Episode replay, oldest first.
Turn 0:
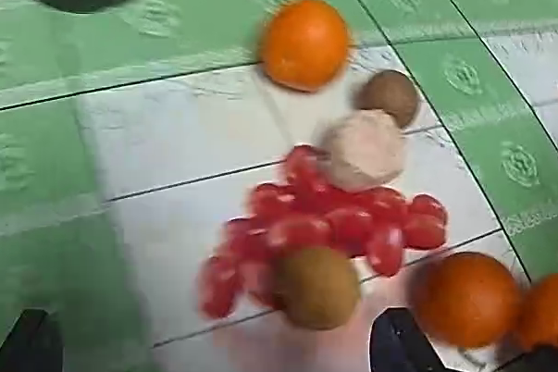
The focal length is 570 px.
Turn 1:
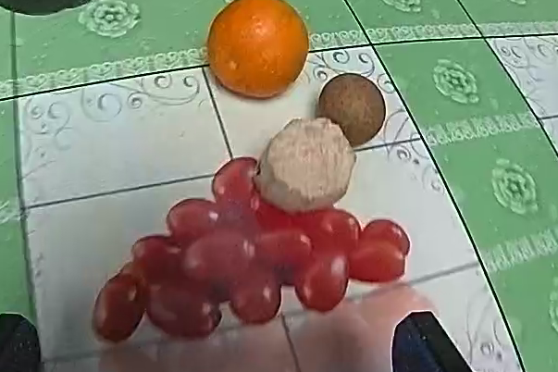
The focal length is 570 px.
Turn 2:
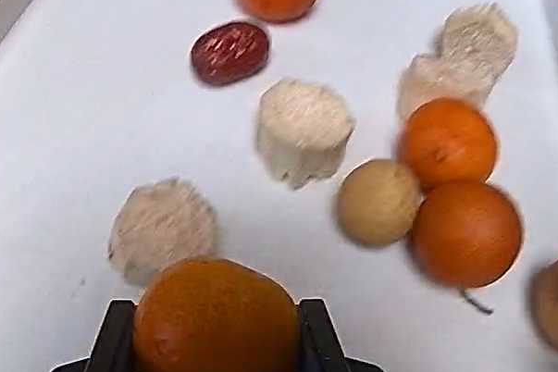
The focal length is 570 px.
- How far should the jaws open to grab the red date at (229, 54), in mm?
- 20 millimetres
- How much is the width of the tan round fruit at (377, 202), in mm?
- 22 millimetres
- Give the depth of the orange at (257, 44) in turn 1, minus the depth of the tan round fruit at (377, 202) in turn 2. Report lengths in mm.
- 27 millimetres
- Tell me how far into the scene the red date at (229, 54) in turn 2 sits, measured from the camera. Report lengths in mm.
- 184 millimetres
